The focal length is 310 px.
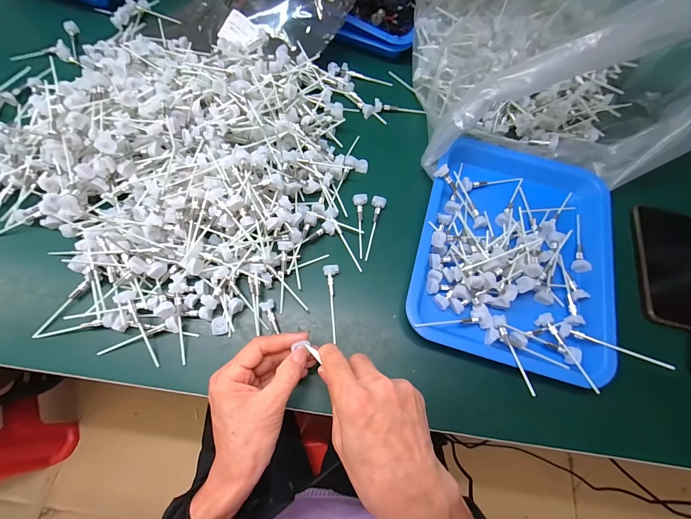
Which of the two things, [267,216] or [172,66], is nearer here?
[267,216]

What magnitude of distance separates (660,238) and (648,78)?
0.234 metres

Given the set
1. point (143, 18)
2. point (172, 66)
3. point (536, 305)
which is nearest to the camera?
point (536, 305)

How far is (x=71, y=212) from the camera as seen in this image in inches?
14.17

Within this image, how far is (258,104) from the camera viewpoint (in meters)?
0.396

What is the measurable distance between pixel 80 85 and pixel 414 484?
22.79 inches

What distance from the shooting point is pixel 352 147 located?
0.447 metres

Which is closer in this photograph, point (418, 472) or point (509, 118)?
point (418, 472)

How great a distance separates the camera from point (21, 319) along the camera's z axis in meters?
0.342

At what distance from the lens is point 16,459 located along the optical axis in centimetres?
83.5

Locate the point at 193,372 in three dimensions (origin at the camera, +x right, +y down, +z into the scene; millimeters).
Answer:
(-163, 121, 327)

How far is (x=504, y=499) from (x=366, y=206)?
106.0 centimetres

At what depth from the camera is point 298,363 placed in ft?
0.887

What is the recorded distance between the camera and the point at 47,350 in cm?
33.3

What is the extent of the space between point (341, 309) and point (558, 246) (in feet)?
0.924

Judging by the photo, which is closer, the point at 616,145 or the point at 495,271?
the point at 495,271

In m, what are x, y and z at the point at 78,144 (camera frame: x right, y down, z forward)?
(-0.332, -0.143, 0.380)

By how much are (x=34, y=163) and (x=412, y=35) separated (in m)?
0.561

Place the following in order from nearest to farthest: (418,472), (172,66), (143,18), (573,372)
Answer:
(418,472)
(573,372)
(172,66)
(143,18)

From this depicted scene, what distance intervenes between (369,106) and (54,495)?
4.391ft

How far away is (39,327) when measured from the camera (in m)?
0.342

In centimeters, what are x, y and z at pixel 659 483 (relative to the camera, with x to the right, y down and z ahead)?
(108.7, 77.3, 105.6)

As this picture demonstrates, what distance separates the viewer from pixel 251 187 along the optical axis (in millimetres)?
351
